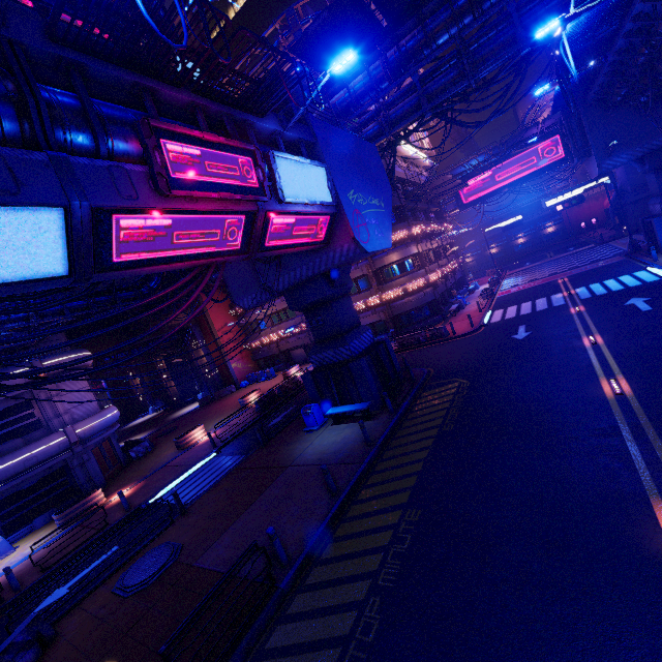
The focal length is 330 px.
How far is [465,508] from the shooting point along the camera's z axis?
8500 mm

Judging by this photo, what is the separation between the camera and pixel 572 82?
19125 mm

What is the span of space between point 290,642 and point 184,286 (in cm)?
2438

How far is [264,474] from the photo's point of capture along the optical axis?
14578 millimetres

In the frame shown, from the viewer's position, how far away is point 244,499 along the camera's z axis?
13.1m

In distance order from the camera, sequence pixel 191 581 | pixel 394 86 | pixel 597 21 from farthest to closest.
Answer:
pixel 394 86, pixel 597 21, pixel 191 581

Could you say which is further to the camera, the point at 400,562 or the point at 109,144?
the point at 400,562

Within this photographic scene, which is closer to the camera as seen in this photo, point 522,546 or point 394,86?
point 522,546

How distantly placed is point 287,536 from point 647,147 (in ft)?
108

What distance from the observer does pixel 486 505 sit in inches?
328

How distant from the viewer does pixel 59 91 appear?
6566 mm

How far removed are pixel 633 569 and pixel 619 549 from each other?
41cm

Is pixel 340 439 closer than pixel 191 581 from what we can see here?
No

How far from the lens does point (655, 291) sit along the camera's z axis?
18234mm

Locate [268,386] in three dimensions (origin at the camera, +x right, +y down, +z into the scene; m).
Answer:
(-6.50, 5.75, 34.41)

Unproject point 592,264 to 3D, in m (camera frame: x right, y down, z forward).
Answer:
(24.95, -6.37, 31.62)

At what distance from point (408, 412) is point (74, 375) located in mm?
12821

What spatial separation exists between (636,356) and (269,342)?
3446 centimetres

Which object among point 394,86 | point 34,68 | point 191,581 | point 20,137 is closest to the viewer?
point 20,137

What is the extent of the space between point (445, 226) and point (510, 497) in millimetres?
37226

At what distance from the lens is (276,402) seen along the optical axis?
2608 centimetres

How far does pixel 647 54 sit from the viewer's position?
1587 centimetres

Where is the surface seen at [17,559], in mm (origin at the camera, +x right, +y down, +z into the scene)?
(-15279, 11100, 16109)
